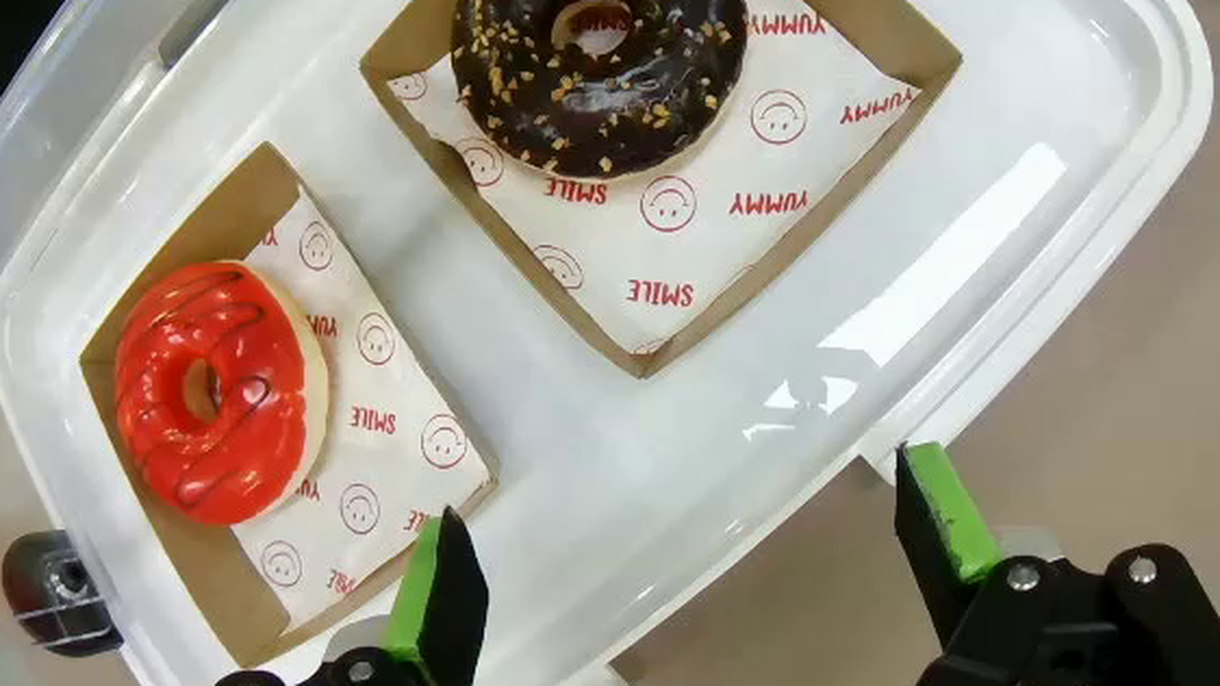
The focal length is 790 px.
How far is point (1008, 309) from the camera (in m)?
0.20
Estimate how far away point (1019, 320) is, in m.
0.20
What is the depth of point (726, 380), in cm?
23.6
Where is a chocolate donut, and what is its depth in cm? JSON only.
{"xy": [600, 37], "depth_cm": 23.7}
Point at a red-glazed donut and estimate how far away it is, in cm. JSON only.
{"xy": [224, 467], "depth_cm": 24.4}
